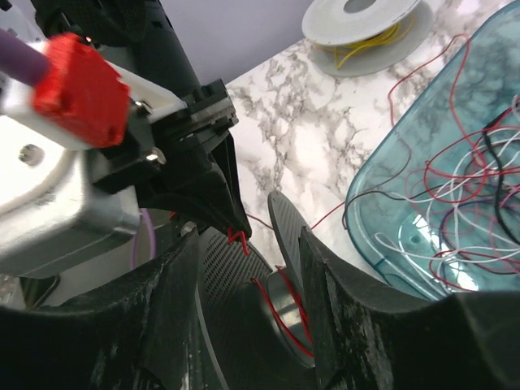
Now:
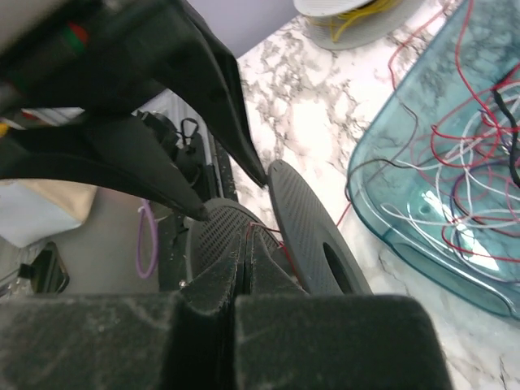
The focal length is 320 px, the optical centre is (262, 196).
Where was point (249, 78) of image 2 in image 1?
[253, 95]
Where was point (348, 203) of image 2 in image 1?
[344, 229]
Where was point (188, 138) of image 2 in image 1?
hidden
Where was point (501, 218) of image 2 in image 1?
[484, 254]
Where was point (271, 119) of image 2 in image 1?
[273, 137]
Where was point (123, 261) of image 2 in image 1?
[117, 265]
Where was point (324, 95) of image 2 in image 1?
[325, 119]
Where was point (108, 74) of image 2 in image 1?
moved
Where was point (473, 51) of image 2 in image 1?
[467, 92]
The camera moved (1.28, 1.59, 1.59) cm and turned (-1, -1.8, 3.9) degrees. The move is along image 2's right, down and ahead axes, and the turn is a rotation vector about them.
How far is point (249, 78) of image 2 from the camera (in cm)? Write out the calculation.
In image 1: (253, 95)
Lens distortion: small
Without the rotation = (253, 95) rotated by (1, 1.8, -3.9) degrees = (256, 89)
Parallax in y = 89 − 78 = 11 px
Pixels from centre = 89 − 196 = -107 px
Depth = (focal length × move down − pixels from centre × move ahead) ÷ parallax = (320 × 1.59 − (-107) × 1.59) ÷ 11 = (508.8 − (-170.13)) ÷ 11 = 678.93 ÷ 11 = 61.7 cm
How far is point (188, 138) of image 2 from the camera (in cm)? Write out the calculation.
In image 1: hidden, so can't triangulate
Estimated depth ≈ 60.6 cm
